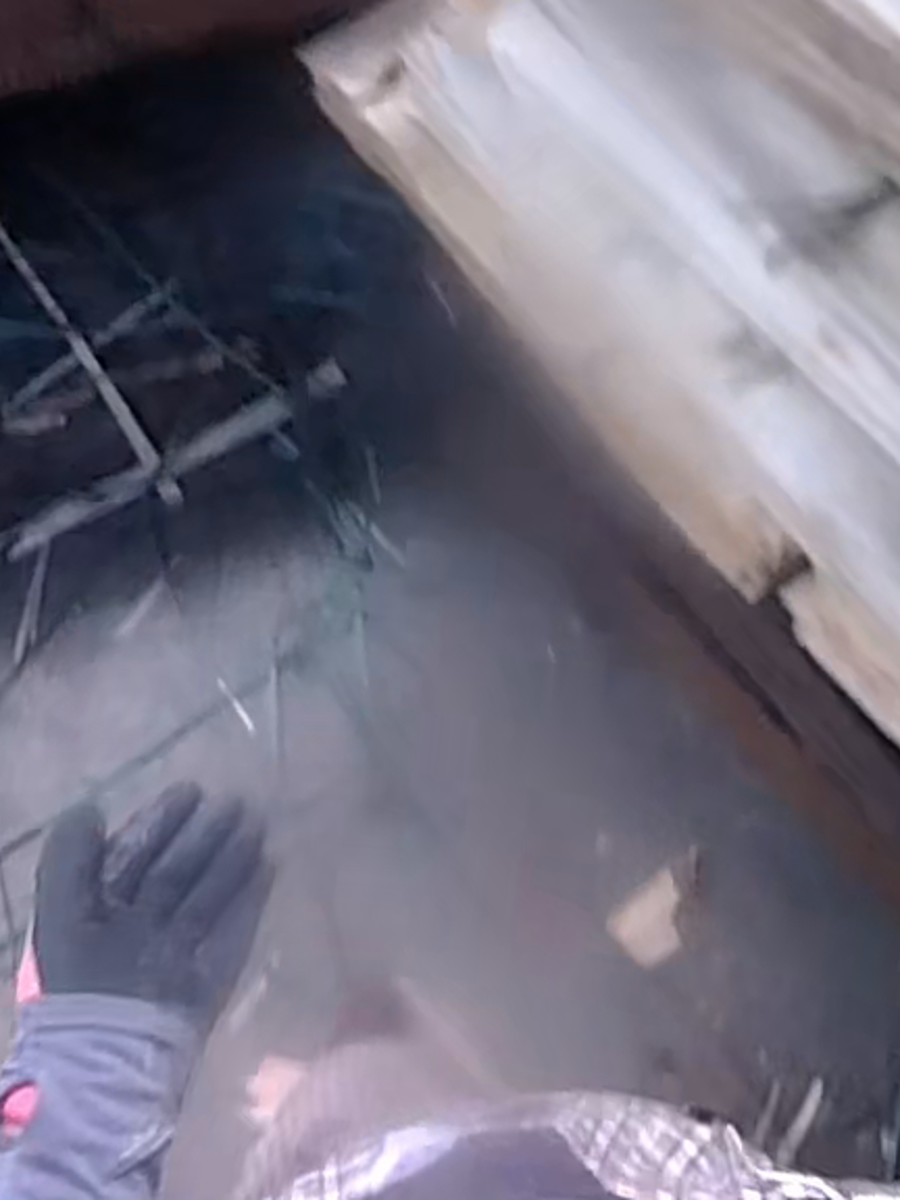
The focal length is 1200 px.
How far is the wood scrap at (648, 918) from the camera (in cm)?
136.7
